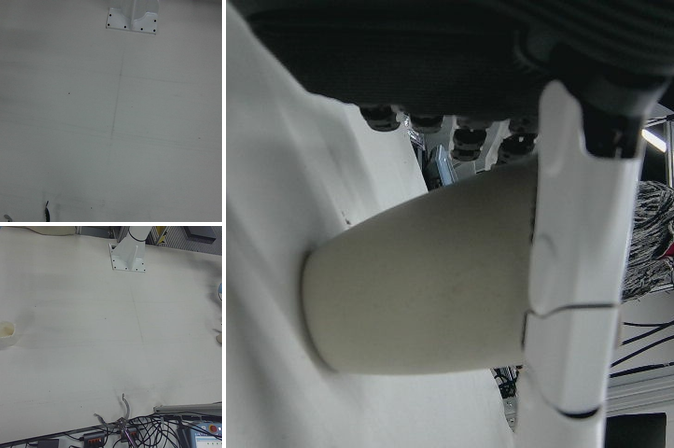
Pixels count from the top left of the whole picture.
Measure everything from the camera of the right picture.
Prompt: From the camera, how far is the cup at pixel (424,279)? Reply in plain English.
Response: The cup at pixel (424,279) has a depth from the camera of 5.1 inches.

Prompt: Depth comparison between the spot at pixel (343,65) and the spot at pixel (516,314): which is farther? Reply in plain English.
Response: Of the spot at pixel (343,65) and the spot at pixel (516,314), the one with the larger depth is the spot at pixel (516,314).

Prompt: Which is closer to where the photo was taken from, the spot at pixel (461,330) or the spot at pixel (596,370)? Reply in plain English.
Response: Comparing how far the spot at pixel (461,330) and the spot at pixel (596,370) are from the camera, the nearer is the spot at pixel (596,370).

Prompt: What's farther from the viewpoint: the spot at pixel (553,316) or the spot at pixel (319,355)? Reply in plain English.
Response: Between the spot at pixel (553,316) and the spot at pixel (319,355), the object deeper in the scene is the spot at pixel (319,355).

